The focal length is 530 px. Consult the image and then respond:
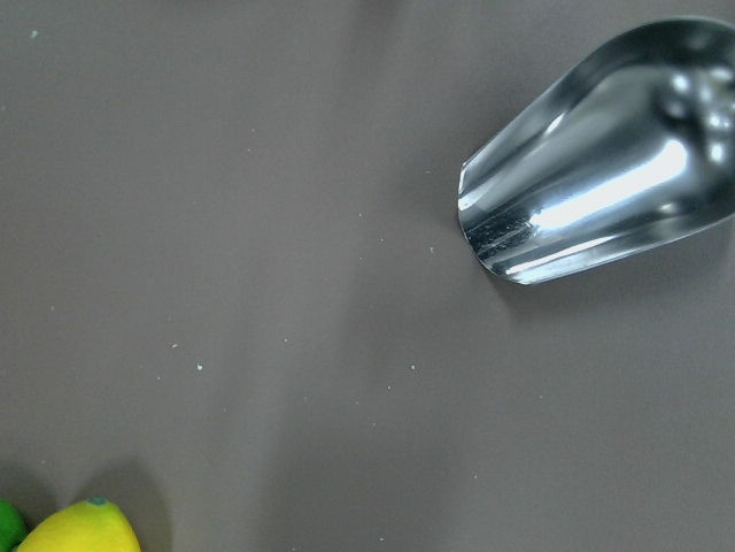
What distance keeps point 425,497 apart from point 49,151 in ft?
0.987

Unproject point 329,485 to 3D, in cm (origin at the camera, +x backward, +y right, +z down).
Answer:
(-27.3, -2.1, 10.9)

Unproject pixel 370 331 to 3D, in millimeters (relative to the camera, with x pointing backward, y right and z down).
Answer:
(-281, 1, 30)

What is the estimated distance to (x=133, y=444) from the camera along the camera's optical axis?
29.4 cm

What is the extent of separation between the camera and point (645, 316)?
259mm

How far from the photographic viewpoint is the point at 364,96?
30.0 centimetres

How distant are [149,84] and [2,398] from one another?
20.6 cm

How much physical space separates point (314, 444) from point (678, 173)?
22.0 centimetres

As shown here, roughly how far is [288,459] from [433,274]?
0.123 m

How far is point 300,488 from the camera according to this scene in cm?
27.6

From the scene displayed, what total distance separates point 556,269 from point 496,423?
3.21 inches

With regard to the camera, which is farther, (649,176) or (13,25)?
(13,25)

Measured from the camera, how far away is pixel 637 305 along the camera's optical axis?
0.855ft

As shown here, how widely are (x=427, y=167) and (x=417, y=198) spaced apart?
18mm

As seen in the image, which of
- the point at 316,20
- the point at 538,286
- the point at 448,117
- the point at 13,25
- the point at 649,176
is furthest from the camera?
the point at 13,25

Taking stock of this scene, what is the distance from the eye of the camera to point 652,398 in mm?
254

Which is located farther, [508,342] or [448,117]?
[448,117]

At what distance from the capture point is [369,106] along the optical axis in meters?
0.299

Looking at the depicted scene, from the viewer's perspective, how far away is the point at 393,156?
29.2 cm

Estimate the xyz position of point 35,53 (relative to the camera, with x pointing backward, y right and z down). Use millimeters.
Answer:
(-342, -216, -143)

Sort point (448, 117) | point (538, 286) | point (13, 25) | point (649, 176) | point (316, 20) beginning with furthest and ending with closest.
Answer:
point (13, 25) → point (316, 20) → point (448, 117) → point (538, 286) → point (649, 176)

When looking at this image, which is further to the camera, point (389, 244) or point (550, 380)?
point (389, 244)

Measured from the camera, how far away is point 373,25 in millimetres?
305
